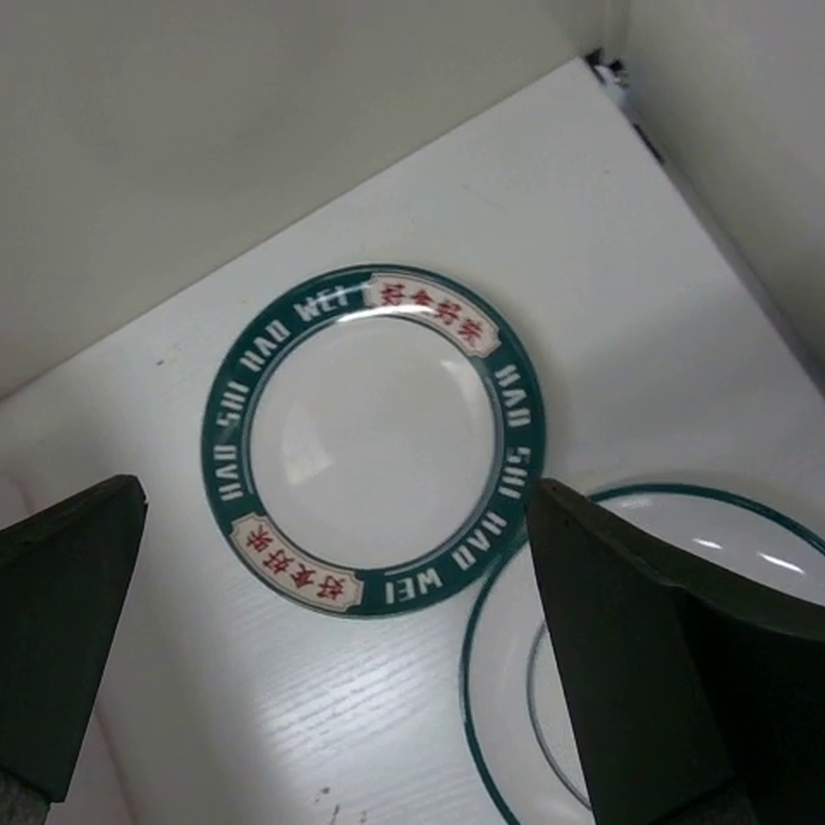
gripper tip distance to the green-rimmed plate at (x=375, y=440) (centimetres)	20.1
